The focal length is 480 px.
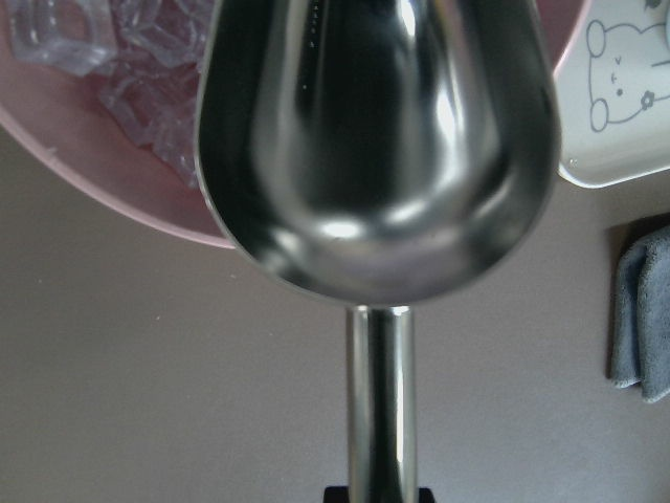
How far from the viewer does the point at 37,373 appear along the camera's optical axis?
24.1 cm

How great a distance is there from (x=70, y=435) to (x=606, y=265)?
0.327 metres

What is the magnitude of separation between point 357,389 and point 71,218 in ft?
0.600

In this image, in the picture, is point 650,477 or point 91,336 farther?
point 650,477

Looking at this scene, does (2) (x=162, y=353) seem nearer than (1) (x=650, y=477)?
Yes

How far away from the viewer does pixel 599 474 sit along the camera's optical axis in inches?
14.03

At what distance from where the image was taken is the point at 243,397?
27.1cm

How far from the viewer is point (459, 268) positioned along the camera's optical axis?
0.367ft

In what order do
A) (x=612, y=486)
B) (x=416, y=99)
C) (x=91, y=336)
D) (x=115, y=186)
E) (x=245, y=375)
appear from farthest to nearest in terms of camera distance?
(x=612, y=486)
(x=245, y=375)
(x=91, y=336)
(x=115, y=186)
(x=416, y=99)

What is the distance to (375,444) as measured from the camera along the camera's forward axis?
0.324 ft

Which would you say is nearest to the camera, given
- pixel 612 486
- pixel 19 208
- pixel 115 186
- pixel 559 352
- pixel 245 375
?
pixel 115 186

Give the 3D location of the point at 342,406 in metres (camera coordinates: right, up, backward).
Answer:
(0.004, -0.093, -0.288)

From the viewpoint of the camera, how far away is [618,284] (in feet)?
1.014

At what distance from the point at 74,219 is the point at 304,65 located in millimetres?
167

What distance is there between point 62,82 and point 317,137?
0.322ft

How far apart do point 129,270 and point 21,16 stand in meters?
0.126

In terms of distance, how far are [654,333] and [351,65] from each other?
0.309m

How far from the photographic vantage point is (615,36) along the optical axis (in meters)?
0.263

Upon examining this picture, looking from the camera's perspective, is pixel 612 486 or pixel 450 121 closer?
pixel 450 121

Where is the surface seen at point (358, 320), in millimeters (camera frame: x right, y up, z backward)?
(5, -15, -105)

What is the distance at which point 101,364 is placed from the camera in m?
0.247

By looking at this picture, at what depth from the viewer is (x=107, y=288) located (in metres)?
0.238

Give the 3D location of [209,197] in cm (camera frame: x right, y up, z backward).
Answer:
(-3.0, 1.2, -11.6)
